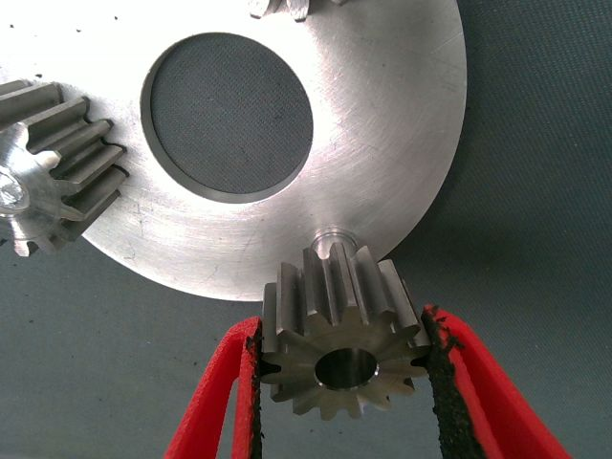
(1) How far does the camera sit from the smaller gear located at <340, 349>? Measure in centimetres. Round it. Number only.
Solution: 9
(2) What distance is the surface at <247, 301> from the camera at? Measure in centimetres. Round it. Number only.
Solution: 15
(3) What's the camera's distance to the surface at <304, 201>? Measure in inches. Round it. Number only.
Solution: 5
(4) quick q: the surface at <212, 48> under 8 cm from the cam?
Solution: no
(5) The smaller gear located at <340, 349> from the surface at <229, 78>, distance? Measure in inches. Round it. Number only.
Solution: 3
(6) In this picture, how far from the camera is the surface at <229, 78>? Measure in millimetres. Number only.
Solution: 107
